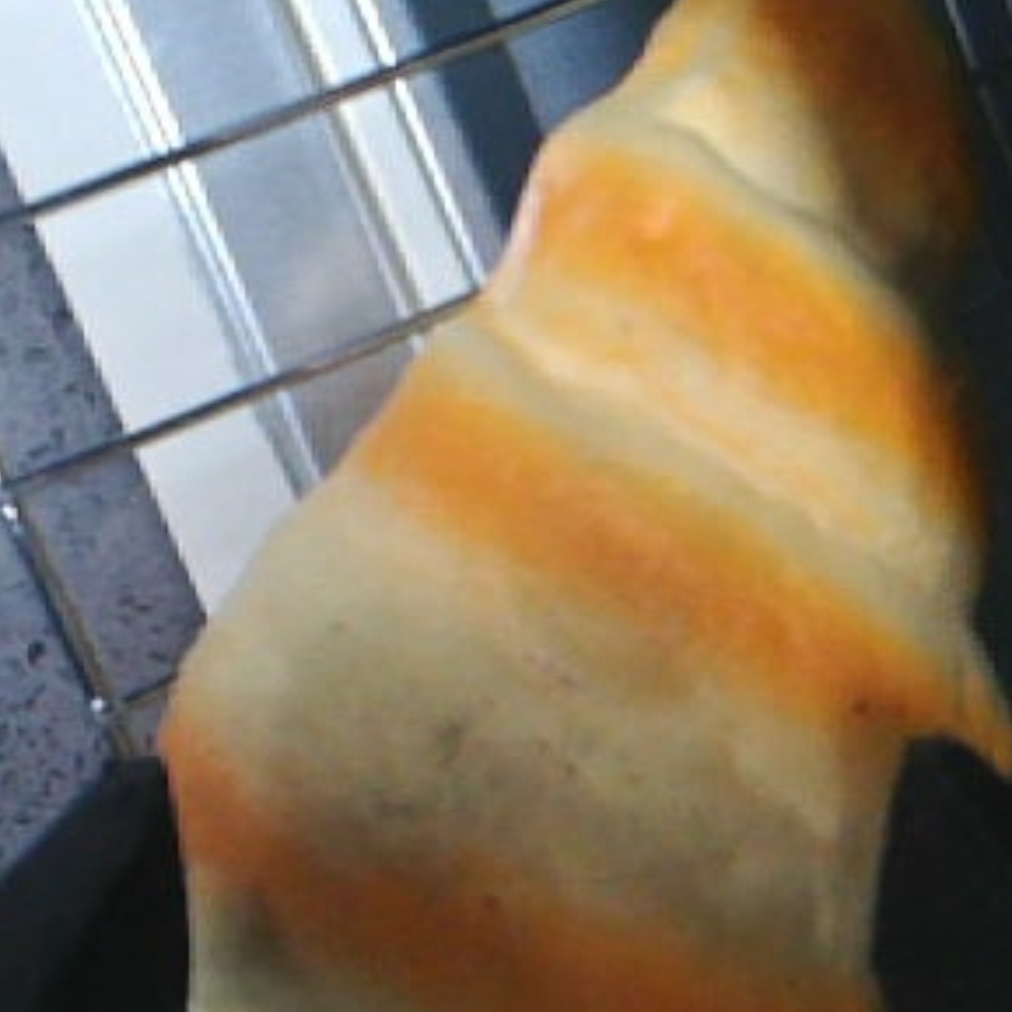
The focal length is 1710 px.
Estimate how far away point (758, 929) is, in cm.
12.3
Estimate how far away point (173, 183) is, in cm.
19.8
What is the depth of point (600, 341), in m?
0.14
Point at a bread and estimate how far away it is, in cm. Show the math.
Position in the image: (544, 712)
Endpoints: (221, 613), (966, 607)
Apparent size = √((966 − 221)² + (613 − 607)²) = 745 px
Real size ≈ 5.9 cm
Depth = focal length × real size ÷ apparent size = 1710 × 5.9 ÷ 745 = 13.5 cm
